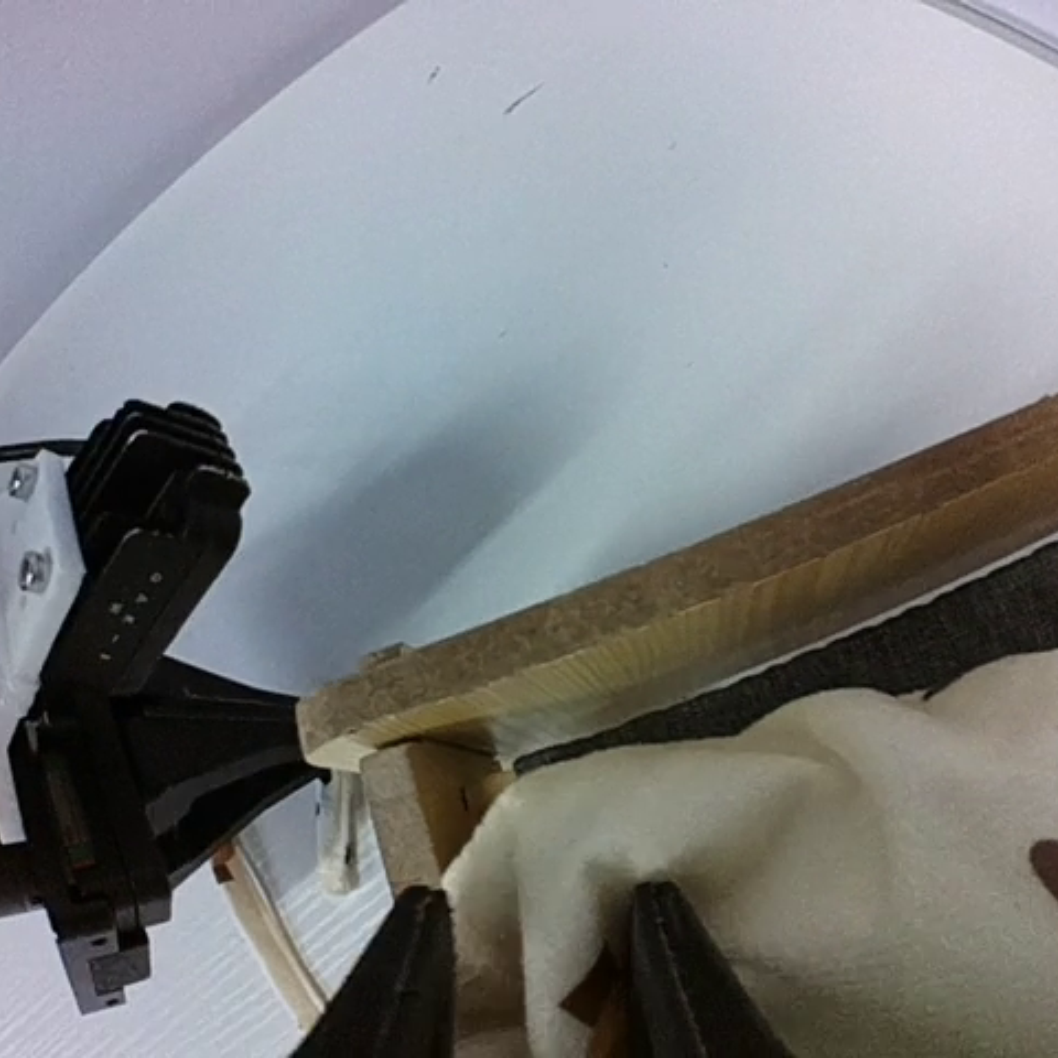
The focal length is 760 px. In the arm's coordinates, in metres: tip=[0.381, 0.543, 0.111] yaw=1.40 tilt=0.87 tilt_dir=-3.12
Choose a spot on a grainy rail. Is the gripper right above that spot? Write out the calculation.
Grainy rail: pixel (849, 552)
Where the gripper would land: (542, 916)
Error right in the picture ≈ 0.047 m
Error up in the picture ≈ 0.051 m
Picture right, in the arm's axes = (cos(yaw), sin(yaw)) = (cos(1.40), sin(1.40)) = (0.170, 0.985)
Picture up, in the arm's axes = (-sin(yaw), cos(yaw)) = (-0.985, 0.170)
Move = error right * picture right + error up * picture up = 0.047 * (0.170, 0.985) + 0.051 * (-0.985, 0.170) = (-0.042, 0.055) m
Goal = tip + move = (0.381, 0.543) + (-0.042, 0.055) = (0.339, 0.598) m
Distance to move = sqrt((-0.042)^2 + 0.055^2) = 0.069 m
Lined up (within 0.02 m)? 0.069 >= 0.02, so no
